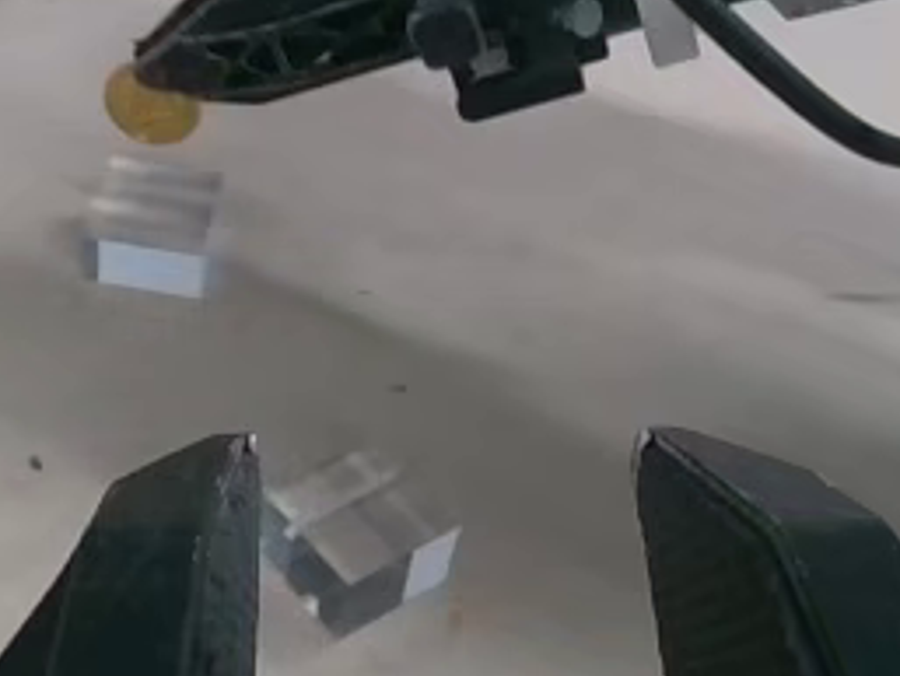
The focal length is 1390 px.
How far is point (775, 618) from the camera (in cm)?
7.3
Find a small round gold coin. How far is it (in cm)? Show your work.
Pixel: (148, 103)
Edge pixels: (105, 88), (191, 135)
Size in pixels = √((191 - 105)² + (135 - 88)²) = 98 px
Physical size ≈ 2.3 cm
Depth = focal length × physical size / size in pixels = 1390 × 2.3 / 98 = 32.6 cm
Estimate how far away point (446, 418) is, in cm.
31.2
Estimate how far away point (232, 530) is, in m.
0.085
